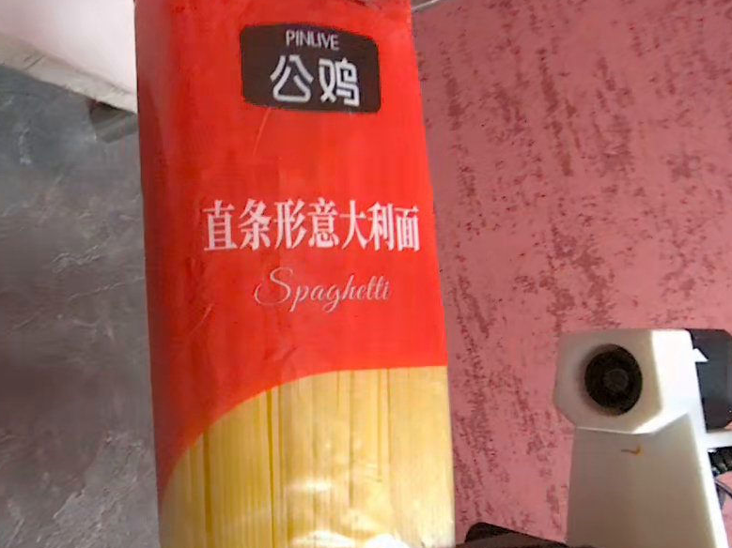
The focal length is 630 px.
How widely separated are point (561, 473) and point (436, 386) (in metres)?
0.559

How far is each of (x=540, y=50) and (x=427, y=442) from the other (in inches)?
23.42

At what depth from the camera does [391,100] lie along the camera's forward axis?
18.5 cm

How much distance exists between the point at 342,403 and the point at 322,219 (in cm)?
4.4

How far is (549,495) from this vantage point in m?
0.692

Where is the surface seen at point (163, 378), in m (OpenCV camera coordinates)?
(-0.050, 0.024, 0.150)

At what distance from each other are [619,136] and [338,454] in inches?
23.66

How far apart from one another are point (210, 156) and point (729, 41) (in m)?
0.643

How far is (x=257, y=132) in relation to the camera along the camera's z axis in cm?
16.1

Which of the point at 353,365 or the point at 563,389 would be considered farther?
the point at 563,389

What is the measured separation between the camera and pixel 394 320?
0.572ft

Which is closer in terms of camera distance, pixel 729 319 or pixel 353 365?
pixel 353 365

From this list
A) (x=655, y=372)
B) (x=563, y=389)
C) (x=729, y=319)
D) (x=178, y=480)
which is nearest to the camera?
(x=178, y=480)

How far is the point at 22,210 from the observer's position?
0.969 feet

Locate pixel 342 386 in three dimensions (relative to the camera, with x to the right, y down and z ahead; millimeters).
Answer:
(-7, 26, 162)

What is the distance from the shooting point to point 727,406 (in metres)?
0.242

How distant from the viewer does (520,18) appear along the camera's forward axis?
0.709 m

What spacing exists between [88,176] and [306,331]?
0.270 meters

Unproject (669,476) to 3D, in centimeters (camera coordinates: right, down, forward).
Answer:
(9.1, 6.2, 23.1)

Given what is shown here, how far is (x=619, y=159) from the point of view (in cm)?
69.4

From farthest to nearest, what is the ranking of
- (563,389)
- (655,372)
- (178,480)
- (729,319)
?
1. (729,319)
2. (563,389)
3. (655,372)
4. (178,480)

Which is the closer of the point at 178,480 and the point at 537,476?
the point at 178,480

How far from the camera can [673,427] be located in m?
0.232
